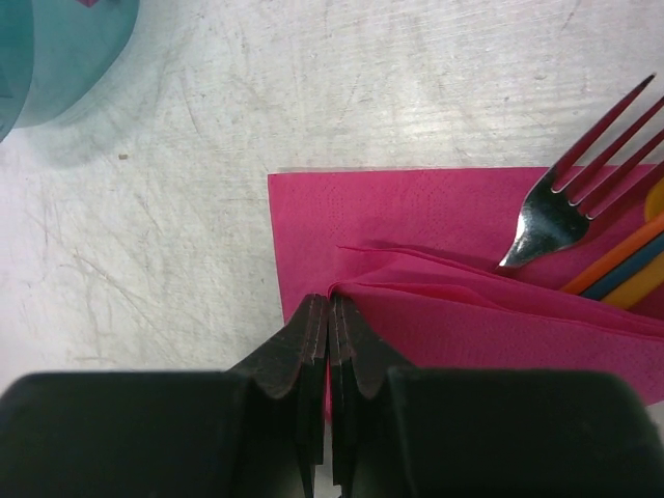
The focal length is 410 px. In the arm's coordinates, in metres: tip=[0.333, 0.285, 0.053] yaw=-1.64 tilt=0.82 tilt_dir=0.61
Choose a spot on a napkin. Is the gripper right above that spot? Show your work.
Napkin: at (409, 243)
Spot straight below the gripper: (361, 277)
Error right in the picture ≈ 0.015 m
Error up in the picture ≈ 0.014 m
Picture right, in the arm's axes = (cos(yaw), sin(yaw)) = (cos(-1.64), sin(-1.64)) = (-0.069, -0.998)
Picture up, in the arm's axes = (-sin(yaw), cos(yaw)) = (0.998, -0.069)
Move = error right × picture right + error up × picture up = 0.015 × (-0.069, -0.998) + 0.014 × (0.998, -0.069) = (0.013, -0.016) m
Target = tip + move = (0.333, 0.285) + (0.013, -0.016) = (0.346, 0.269) m
Distance to move = √(0.013² + (-0.016)²) = 0.021 m
Lined up (within 0.02 m)? 0.021 ≥ 0.02, so no
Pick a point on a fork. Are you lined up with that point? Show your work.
Fork: at (558, 213)
Spot straight below the gripper: (361, 277)
Error right in the picture ≈ 0.069 m
Error up in the picture ≈ 0.033 m
Picture right, in the arm's axes = (cos(yaw), sin(yaw)) = (cos(-1.64), sin(-1.64)) = (-0.069, -0.998)
Picture up, in the arm's axes = (-sin(yaw), cos(yaw)) = (0.998, -0.069)
Move = error right × picture right + error up × picture up = 0.069 × (-0.069, -0.998) + 0.033 × (0.998, -0.069) = (0.028, -0.071) m
Target = tip + move = (0.333, 0.285) + (0.028, -0.071) = (0.361, 0.214) m
Distance to move = √(0.028² + (-0.071)²) = 0.076 m
Lined up (within 0.02 m)? 0.076 ≥ 0.02, so no
